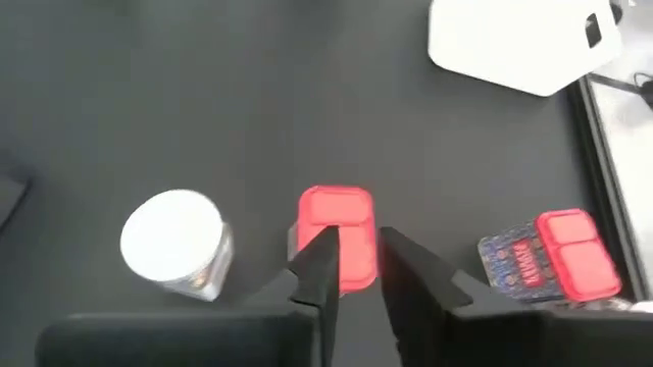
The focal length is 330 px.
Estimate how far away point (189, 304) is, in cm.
25.0
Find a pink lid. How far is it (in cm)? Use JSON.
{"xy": [582, 261], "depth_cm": 24.0}
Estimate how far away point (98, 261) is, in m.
0.250
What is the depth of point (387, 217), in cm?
31.4
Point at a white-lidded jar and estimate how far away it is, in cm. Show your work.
Position in the image: (176, 239)
Endpoints: (162, 286), (196, 192)
Apparent size = √((196 − 162)² + (286 − 192)²) = 100 px
Real size ≈ 5.1 cm
Distance = focal length × real size ÷ apparent size = 330 × 5.1 ÷ 100 = 16.8 cm
